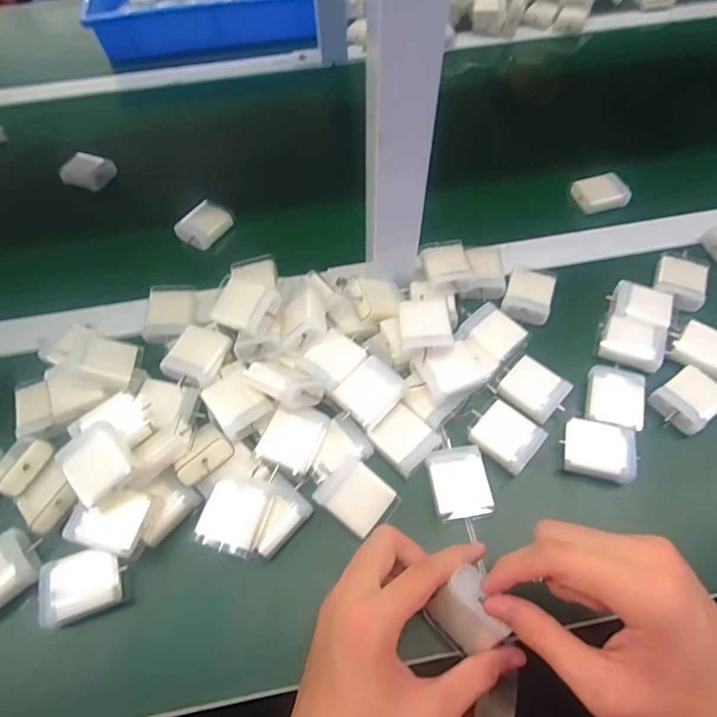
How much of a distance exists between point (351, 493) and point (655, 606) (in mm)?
188

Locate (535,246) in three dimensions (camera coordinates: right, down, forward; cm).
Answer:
(18.0, -11.4, 47.8)

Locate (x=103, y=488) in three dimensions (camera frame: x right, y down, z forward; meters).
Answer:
(-0.172, 0.088, 0.316)

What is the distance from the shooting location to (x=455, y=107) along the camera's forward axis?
1.243 meters

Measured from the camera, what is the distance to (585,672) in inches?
9.00

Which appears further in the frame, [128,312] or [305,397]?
[128,312]

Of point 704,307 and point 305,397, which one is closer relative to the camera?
point 305,397

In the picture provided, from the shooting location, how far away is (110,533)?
330 mm

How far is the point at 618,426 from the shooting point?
36.8 centimetres

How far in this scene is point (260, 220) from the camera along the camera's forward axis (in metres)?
0.788

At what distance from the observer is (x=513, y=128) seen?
1315mm

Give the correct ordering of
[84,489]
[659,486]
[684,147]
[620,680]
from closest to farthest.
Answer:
[620,680] < [84,489] < [659,486] < [684,147]

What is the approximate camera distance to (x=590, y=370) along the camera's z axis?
394mm

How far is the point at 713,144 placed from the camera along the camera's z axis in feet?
4.669

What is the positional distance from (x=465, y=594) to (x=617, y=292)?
1.016ft

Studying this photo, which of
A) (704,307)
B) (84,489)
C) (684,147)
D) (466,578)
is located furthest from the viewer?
(684,147)

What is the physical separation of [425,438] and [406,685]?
0.536 ft

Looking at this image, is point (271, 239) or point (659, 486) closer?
point (659, 486)

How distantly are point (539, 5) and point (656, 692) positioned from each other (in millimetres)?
915

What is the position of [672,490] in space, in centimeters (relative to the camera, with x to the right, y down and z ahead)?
(23.7, 10.0, 35.5)

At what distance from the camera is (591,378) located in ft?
1.276

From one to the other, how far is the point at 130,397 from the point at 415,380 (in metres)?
0.227

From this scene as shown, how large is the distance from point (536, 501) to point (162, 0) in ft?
3.158
